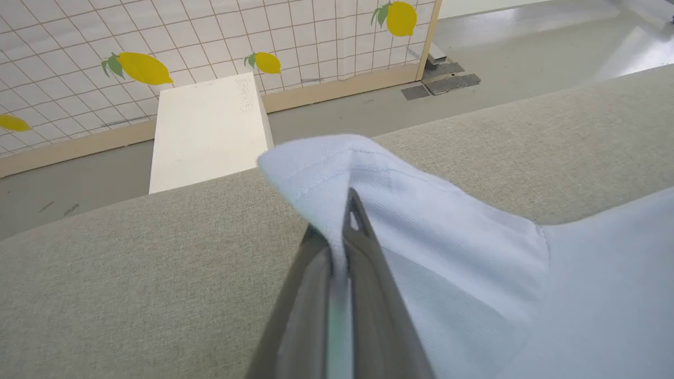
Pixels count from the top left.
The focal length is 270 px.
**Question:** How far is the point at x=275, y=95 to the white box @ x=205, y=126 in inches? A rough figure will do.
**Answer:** 9

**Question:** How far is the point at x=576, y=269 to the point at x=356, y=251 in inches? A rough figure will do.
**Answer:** 7

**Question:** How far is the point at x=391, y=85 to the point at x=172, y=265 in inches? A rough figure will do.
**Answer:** 30

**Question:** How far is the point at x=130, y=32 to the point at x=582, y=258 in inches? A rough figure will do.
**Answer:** 29

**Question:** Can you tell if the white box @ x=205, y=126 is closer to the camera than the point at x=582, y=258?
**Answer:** nope

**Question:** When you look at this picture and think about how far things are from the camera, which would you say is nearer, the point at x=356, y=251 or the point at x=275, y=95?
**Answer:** point at x=356, y=251

